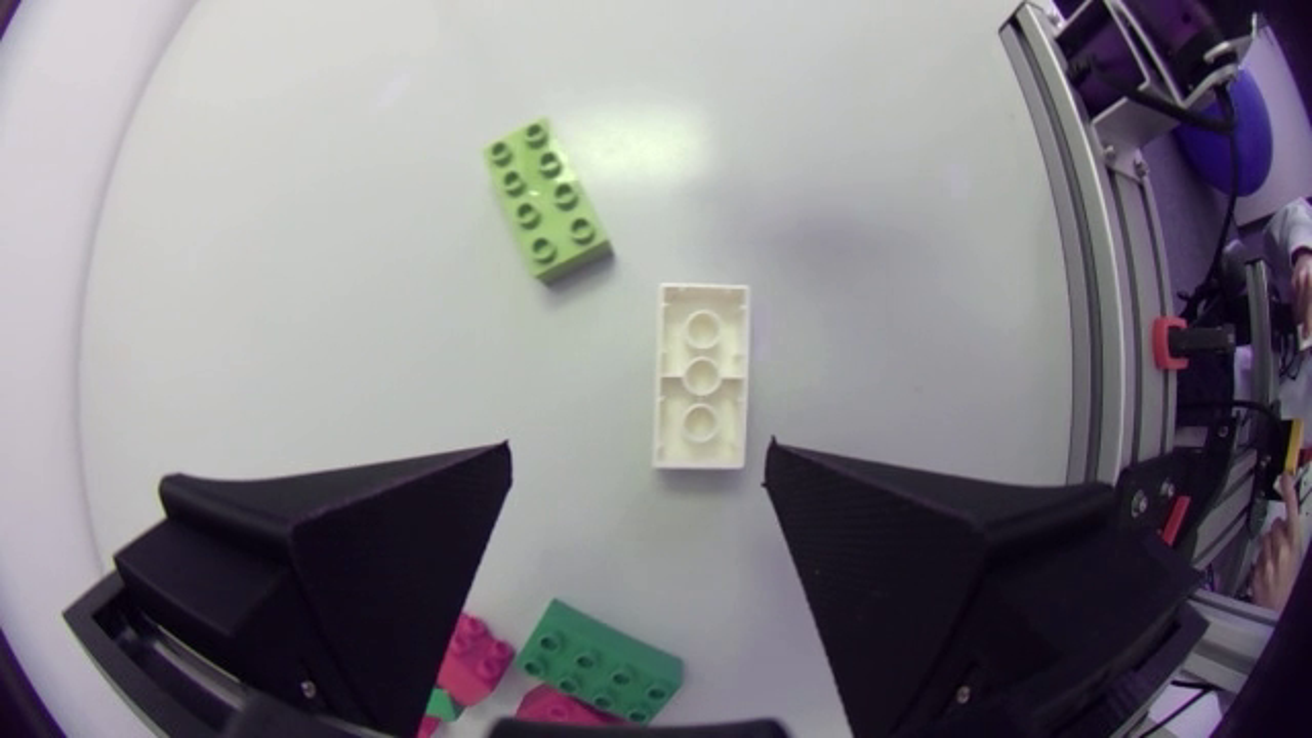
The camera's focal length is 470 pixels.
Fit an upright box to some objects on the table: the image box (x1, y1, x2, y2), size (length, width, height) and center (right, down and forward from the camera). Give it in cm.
- light green toy brick: [515, 601, 683, 724], [6.3, 3.8, 2.2], [-2.0, 12.3, 16.6] cm

